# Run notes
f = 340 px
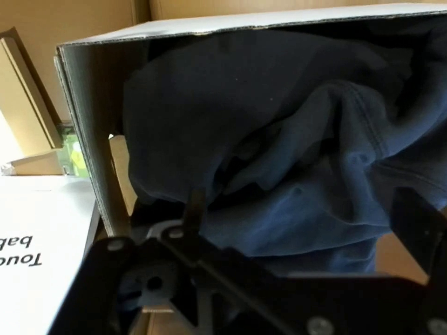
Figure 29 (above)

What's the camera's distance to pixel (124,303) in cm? 10.8
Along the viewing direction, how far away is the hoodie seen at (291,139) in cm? 26.1
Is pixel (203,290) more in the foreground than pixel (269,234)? yes
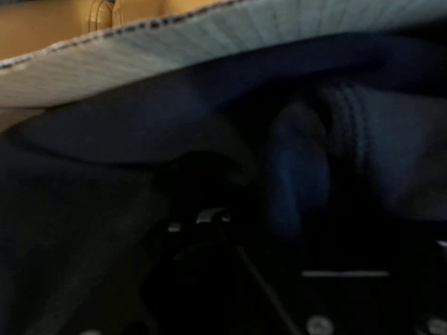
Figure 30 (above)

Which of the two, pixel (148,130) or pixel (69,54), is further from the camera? pixel (148,130)
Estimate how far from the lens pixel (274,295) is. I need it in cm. 7.8
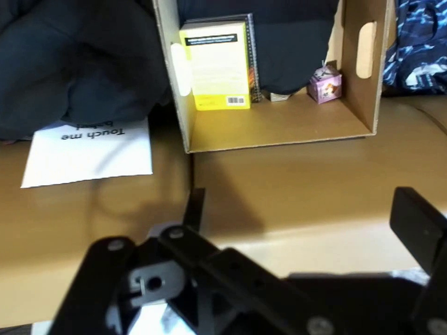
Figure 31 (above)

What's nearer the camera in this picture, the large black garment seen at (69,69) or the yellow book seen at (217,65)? large black garment
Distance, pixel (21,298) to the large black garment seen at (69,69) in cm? 42.1
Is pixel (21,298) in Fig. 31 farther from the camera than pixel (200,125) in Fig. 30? yes
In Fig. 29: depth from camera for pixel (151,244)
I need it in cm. 11.9
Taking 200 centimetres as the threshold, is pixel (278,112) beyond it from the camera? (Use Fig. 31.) no
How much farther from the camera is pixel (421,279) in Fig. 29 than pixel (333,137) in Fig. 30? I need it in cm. 30.6
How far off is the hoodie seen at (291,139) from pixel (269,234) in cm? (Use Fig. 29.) 9.5
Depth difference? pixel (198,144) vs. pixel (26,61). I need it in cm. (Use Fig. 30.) 3.5
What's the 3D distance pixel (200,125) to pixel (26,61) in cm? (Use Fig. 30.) 5.8
